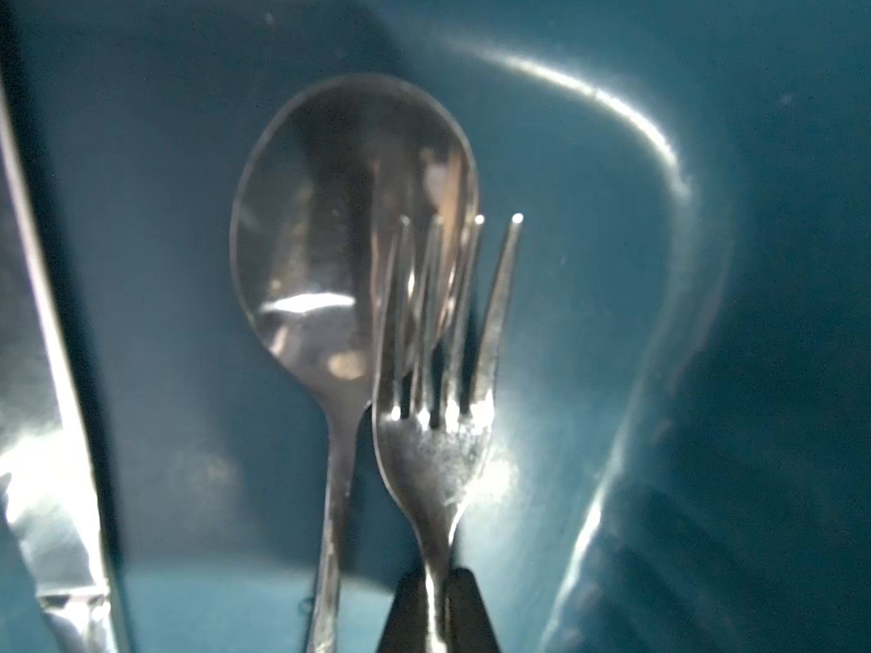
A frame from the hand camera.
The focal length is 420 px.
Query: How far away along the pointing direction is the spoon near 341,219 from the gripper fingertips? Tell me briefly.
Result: About 0.2 inches along the axis.
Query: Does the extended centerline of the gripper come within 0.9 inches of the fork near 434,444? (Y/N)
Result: N.
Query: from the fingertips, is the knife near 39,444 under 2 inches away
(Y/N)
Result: N.
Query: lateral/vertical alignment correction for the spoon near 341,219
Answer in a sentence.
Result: Move 0.5 inches to the left and 3.0 inches up.
